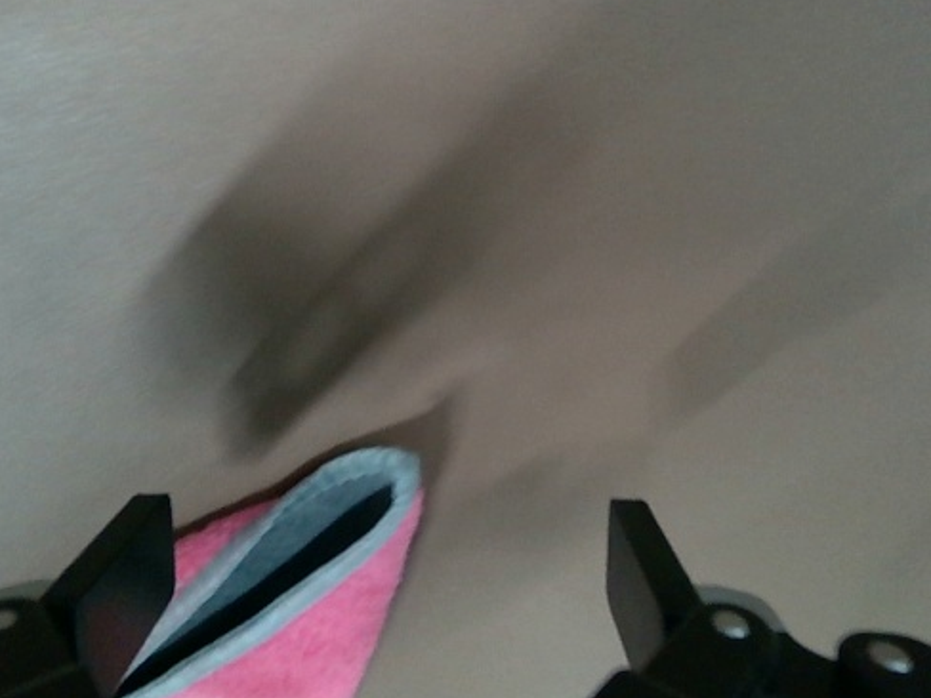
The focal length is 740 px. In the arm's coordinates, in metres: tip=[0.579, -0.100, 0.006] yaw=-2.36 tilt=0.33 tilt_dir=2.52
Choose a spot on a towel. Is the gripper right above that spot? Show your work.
Towel: at (287, 582)
Spot straight below the gripper: (398, 503)
Gap right in the image: about -0.028 m
Gap up in the image: about -0.024 m
Image right, in the arm's axes = (cos(yaw), sin(yaw)) = (cos(-2.36), sin(-2.36)) = (-0.710, -0.704)
Image up, in the arm's axes = (-sin(yaw), cos(yaw)) = (0.704, -0.710)
Move = gap right * image right + gap up * image up = -0.028 * (-0.710, -0.704) + (-0.024) * (0.704, -0.710) = (0.003, 0.037) m
Goal = tip + move = (0.579, -0.100) + (0.003, 0.037) = (0.582, -0.063) m
Length of the move = sqrt(0.003^2 + 0.037^2) = 0.037 m
Lined up (within 0.02 m)? 0.037 >= 0.02, so no
